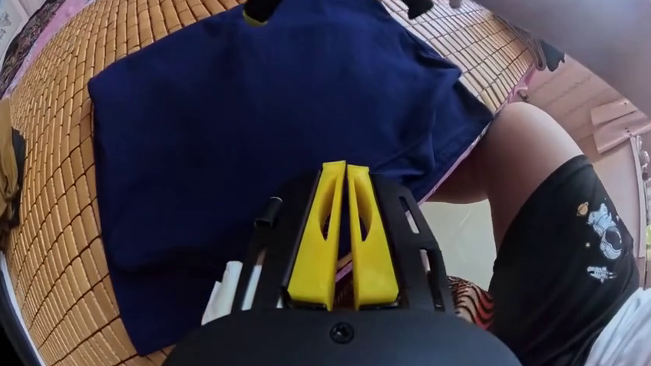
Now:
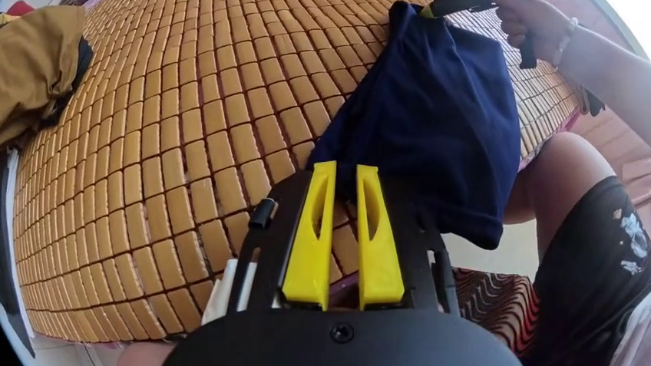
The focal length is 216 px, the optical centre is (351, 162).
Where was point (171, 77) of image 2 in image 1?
[77, 163]
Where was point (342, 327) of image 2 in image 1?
on the gripper
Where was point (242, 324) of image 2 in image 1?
on the gripper
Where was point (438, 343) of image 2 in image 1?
on the gripper
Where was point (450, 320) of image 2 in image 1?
on the gripper
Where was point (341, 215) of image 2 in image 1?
hidden
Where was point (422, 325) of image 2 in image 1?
on the gripper
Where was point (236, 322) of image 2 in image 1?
on the gripper
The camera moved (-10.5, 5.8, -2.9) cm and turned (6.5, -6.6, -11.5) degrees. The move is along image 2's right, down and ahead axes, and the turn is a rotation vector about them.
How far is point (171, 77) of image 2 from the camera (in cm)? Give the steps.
Match in image 1: (77, 163)
Lens distortion: too large to triangulate
Depth ≈ 20.5 cm
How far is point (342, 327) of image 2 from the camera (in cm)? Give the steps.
Match in image 1: it moves with the camera, so can't triangulate
Depth ≈ 4.8 cm
